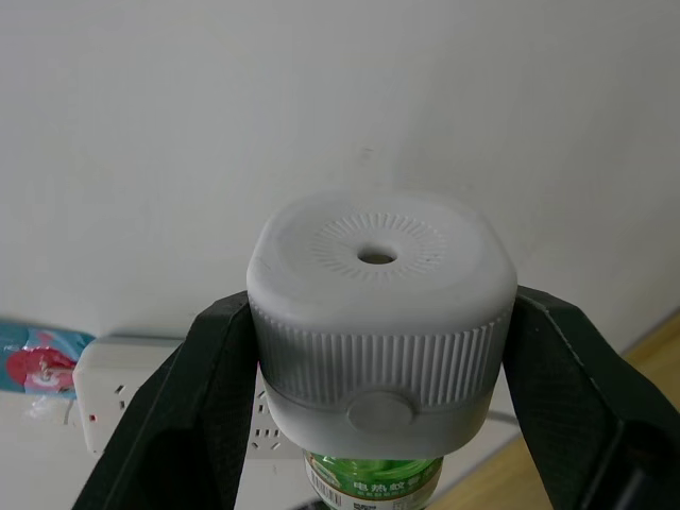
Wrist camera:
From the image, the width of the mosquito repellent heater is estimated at 0.048 m.
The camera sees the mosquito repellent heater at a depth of 0.072 m.
